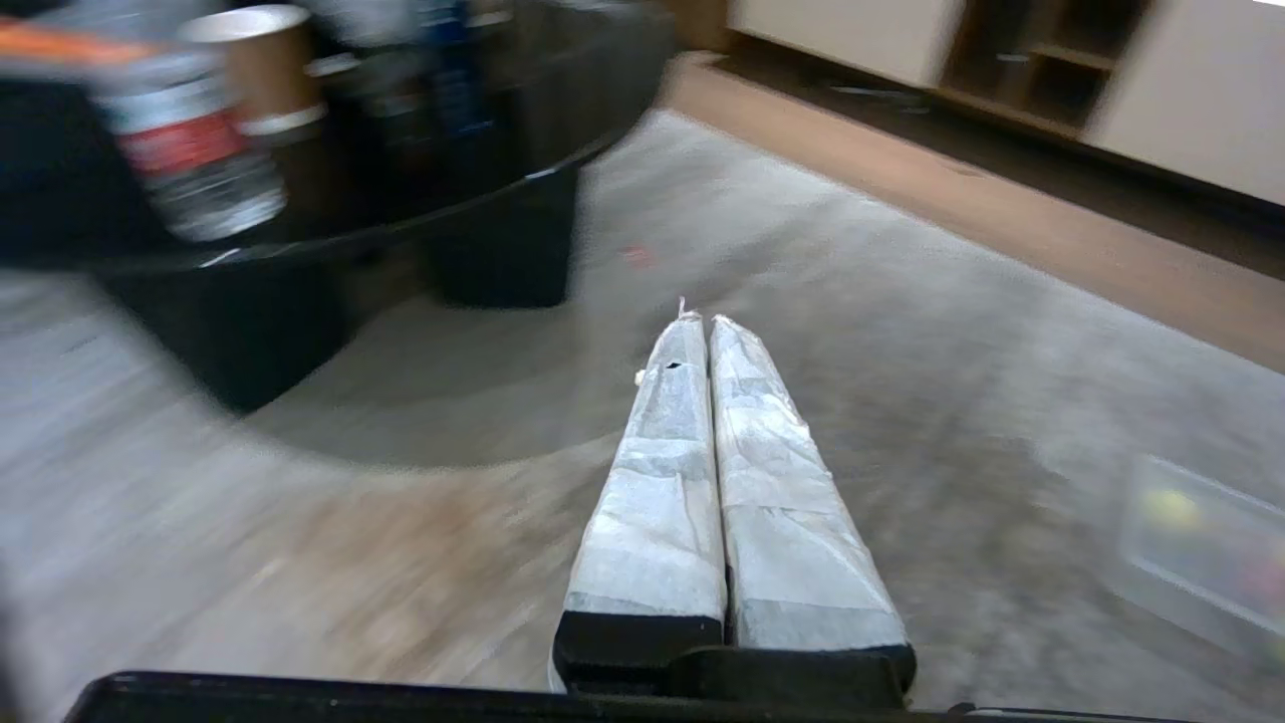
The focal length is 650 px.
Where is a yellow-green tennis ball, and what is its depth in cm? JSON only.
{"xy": [1171, 508], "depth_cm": 79.3}
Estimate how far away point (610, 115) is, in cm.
69.0
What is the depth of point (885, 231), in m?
1.290
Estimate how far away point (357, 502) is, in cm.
86.8
